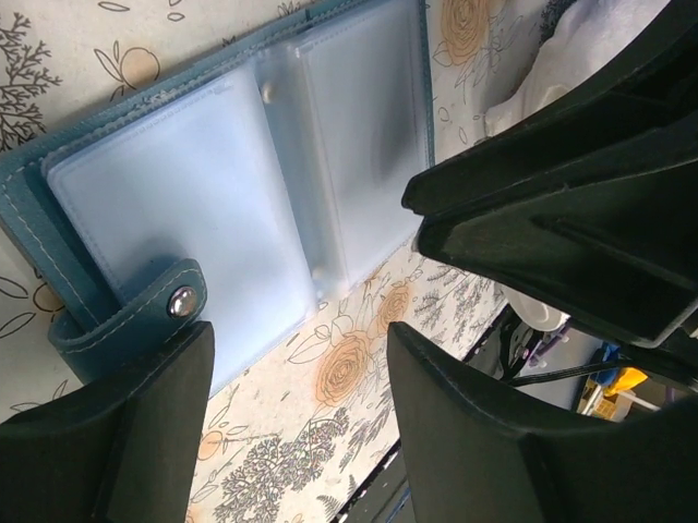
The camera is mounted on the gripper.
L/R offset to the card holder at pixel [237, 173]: left: 0.02m
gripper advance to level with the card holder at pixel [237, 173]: 0.03m
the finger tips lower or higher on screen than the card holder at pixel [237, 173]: lower
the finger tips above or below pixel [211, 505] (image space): above
